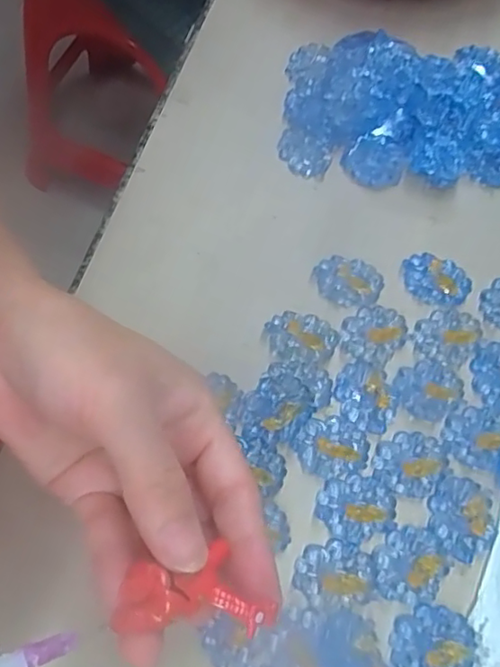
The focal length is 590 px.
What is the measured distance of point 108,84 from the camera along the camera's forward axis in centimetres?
127.7

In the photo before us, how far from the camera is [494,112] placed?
39.5cm

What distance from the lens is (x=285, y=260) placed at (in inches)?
13.79

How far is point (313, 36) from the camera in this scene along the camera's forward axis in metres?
0.422

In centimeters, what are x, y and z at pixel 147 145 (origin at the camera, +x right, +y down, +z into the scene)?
(-6.8, -12.3, 37.4)

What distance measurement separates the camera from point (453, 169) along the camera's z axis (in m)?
0.380

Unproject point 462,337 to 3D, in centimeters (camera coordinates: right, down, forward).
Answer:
(11.0, 0.1, 34.0)

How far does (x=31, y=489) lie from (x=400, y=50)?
13.83 inches

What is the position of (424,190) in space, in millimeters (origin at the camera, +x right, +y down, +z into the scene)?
(103, -89, 385)

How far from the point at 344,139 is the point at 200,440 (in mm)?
247

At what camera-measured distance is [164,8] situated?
0.733 m

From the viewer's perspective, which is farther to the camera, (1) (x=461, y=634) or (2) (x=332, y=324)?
(2) (x=332, y=324)

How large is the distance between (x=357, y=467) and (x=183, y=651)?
0.392ft

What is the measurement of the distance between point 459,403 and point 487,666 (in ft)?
0.395

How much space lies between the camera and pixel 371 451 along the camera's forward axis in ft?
1.027

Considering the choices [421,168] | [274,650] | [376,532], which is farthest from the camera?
[421,168]

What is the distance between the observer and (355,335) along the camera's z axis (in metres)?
0.337

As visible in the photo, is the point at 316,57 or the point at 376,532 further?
the point at 316,57

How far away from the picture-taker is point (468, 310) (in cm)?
35.5

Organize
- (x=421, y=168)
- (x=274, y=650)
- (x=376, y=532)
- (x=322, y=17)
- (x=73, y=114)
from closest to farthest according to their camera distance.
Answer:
(x=274, y=650) < (x=376, y=532) < (x=421, y=168) < (x=322, y=17) < (x=73, y=114)

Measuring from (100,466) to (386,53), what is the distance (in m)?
0.329

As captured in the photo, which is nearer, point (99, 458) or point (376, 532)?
point (99, 458)
